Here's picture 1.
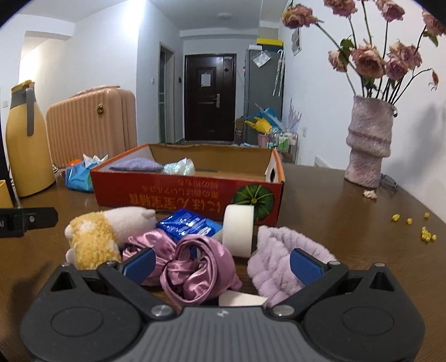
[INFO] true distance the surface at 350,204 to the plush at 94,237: 17 in
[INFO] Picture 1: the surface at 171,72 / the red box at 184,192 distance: 161 in
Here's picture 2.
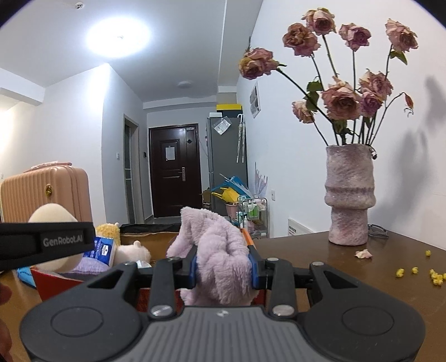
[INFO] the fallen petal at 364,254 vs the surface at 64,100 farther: The surface at 64,100
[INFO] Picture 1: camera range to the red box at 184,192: 12 in
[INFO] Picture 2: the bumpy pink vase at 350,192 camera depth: 16 in
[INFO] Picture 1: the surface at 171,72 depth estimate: 134 in
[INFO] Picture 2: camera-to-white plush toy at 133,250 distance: 14 in
